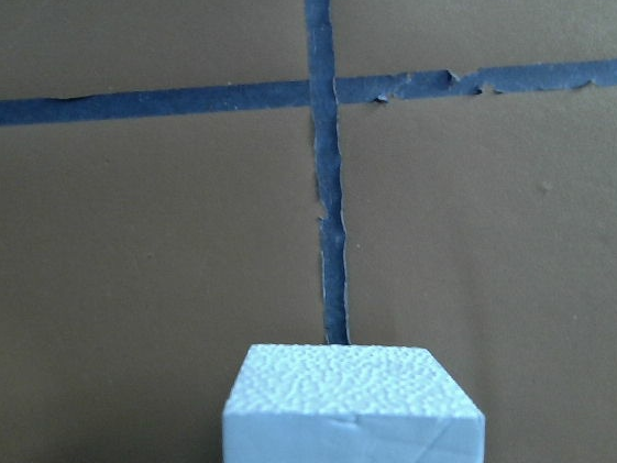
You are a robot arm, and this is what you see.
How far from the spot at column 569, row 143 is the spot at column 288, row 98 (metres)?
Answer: 0.105 m
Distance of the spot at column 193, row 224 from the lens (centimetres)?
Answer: 19.0 cm
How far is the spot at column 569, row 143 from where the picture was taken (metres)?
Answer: 0.189 m
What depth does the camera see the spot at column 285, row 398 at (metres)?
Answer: 0.114 m
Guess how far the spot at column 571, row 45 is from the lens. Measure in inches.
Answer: 7.4 in
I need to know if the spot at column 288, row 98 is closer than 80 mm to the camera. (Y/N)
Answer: N
